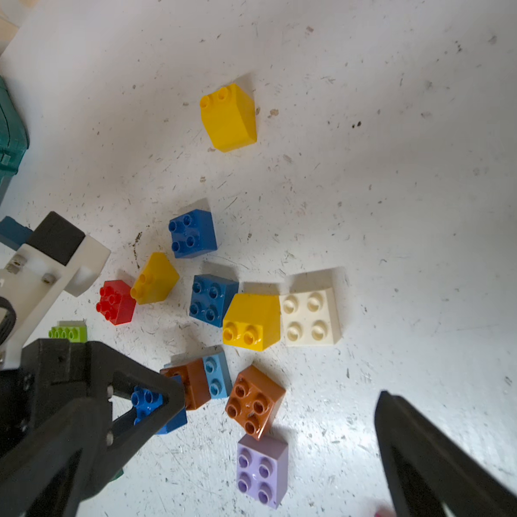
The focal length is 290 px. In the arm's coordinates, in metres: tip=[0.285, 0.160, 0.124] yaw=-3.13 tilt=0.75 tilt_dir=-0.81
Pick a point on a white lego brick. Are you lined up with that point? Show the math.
White lego brick: pixel (309, 309)
Going straight down, the gripper lands at: (319, 348)
Offset right in the image: about -0.005 m
Offset up in the image: about 0.023 m
Image right, in the arm's axes = (cos(yaw), sin(yaw)) = (cos(-3.13), sin(-3.13)) = (-1.000, -0.012)
Image up, in the arm's axes = (-sin(yaw), cos(yaw)) = (0.012, -1.000)
Move = offset right * image right + offset up * image up = -0.005 * (-1.000, -0.012) + 0.023 * (0.012, -1.000) = (0.005, -0.023) m
New position = tip + move = (0.285, 0.160) + (0.005, -0.023) = (0.290, 0.137) m
Length of the move = sqrt(0.005^2 + (-0.023)^2) = 0.024 m
Lined up (within 0.02 m)? 0.024 >= 0.02, so no
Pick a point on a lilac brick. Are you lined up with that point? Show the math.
Lilac brick: pixel (260, 456)
Going straight down, the gripper lands at: (319, 348)
Offset right in the image: about -0.041 m
Offset up in the image: about -0.074 m
Image right, in the arm's axes = (cos(yaw), sin(yaw)) = (cos(-3.13), sin(-3.13)) = (-1.000, -0.012)
Image up, in the arm's axes = (-sin(yaw), cos(yaw)) = (0.012, -1.000)
Move = offset right * image right + offset up * image up = -0.041 * (-1.000, -0.012) + (-0.074) * (0.012, -1.000) = (0.040, 0.074) m
New position = tip + move = (0.285, 0.160) + (0.040, 0.074) = (0.325, 0.234) m
Length of the move = sqrt(0.040^2 + 0.074^2) = 0.084 m
Lined up (within 0.02 m)? 0.084 >= 0.02, so no
